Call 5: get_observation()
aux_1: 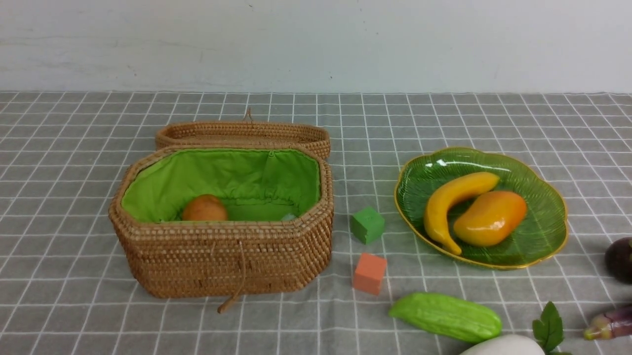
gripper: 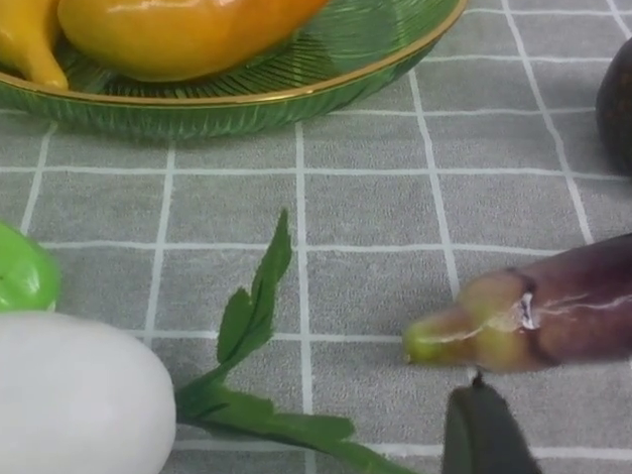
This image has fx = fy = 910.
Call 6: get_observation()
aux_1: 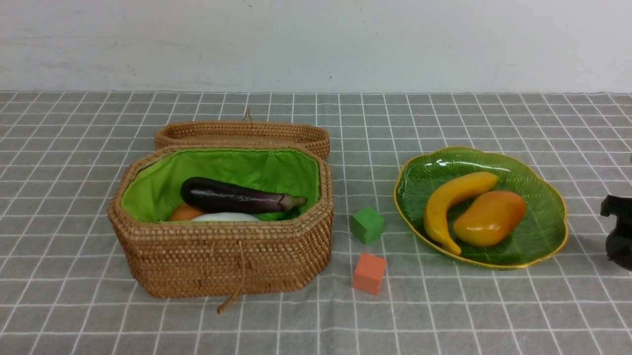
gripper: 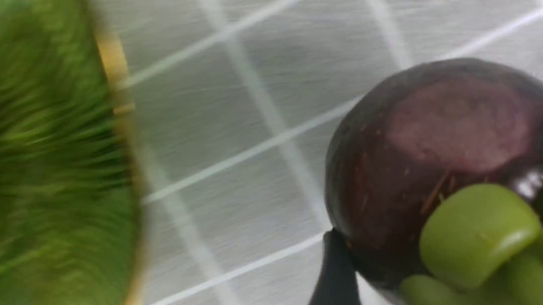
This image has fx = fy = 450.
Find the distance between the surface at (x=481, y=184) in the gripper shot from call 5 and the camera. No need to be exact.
34 cm.
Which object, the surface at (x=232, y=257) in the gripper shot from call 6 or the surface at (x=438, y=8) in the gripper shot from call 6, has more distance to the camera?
The surface at (x=232, y=257) in the gripper shot from call 6.
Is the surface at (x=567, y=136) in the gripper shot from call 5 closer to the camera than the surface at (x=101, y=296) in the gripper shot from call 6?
No.
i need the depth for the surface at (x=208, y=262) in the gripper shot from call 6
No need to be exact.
18 cm.
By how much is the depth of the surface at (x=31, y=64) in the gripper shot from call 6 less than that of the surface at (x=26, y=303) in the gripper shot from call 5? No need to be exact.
9 cm.
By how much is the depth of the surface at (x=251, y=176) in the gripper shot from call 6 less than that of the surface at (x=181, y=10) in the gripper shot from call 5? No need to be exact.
18 cm.
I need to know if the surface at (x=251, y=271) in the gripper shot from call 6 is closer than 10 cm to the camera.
No.
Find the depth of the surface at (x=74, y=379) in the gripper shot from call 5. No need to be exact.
21 cm.
